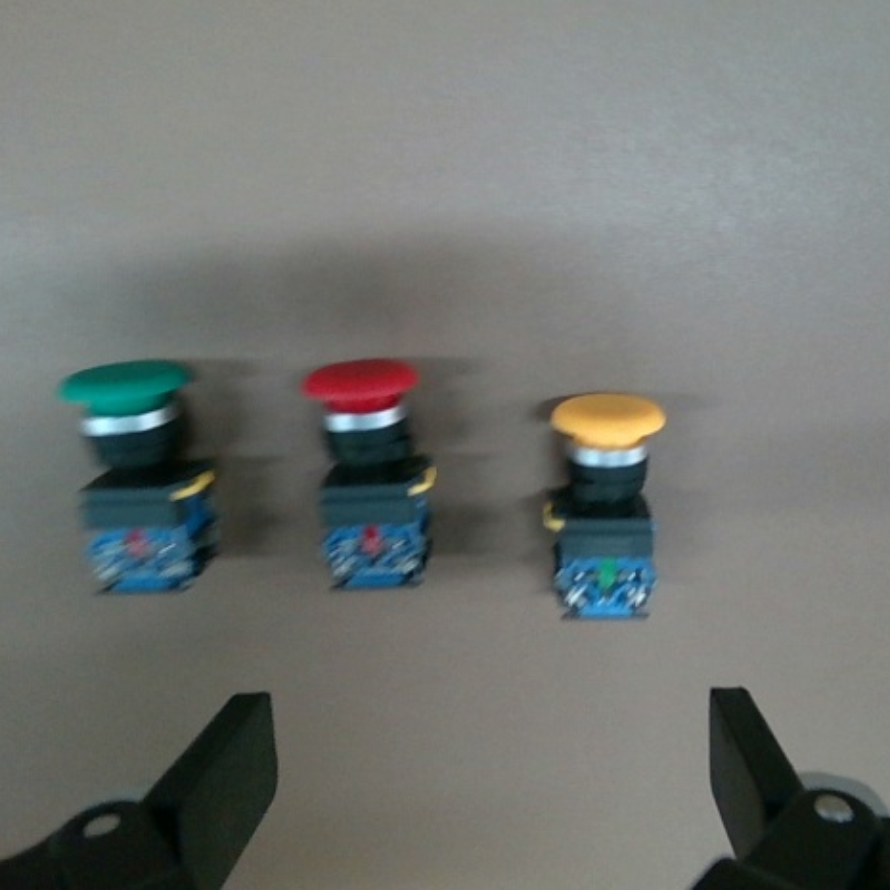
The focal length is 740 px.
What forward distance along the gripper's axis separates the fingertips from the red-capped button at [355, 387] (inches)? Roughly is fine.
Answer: About 4 in.
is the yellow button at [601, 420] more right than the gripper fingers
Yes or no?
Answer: yes
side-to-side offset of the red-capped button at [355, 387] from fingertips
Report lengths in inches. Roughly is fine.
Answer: Roughly 2 in left for the red-capped button at [355, 387].
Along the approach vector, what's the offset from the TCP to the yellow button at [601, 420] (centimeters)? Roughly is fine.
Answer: Around 10 cm forward.
